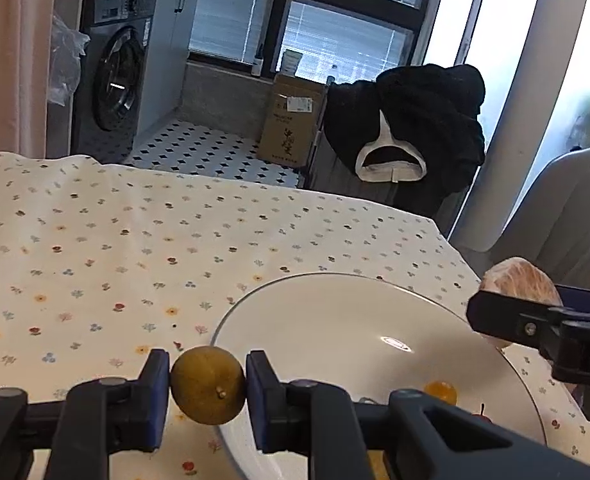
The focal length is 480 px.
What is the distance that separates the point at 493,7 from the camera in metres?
1.528

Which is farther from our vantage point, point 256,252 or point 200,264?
point 256,252

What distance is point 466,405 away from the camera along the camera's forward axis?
0.284 metres

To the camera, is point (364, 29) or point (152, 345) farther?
point (364, 29)

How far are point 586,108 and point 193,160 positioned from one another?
1766mm

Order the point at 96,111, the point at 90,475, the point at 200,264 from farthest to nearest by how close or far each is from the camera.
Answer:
the point at 96,111, the point at 200,264, the point at 90,475

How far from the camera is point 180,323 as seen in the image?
292mm

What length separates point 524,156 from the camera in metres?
1.160

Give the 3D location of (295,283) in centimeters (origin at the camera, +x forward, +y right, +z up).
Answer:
(29.8, 0.0, -2.7)

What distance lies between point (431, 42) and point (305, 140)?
85.7cm

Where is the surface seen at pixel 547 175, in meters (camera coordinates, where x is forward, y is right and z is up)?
(1.105, 0.660, 0.164)

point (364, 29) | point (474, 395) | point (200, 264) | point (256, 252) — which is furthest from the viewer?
point (364, 29)

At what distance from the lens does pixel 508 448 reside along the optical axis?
0.072 m

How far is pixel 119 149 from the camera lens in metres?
1.918

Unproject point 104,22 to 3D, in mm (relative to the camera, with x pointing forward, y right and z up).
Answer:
(1438, -630, 765)

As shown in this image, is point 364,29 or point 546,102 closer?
point 546,102

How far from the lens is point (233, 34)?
259.4 cm

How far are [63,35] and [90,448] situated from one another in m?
1.418

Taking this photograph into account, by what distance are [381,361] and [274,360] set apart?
7.8cm

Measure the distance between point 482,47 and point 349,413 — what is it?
1847mm

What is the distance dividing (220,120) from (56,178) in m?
2.419

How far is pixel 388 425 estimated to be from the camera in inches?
3.75

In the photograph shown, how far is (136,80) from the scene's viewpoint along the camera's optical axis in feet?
6.156
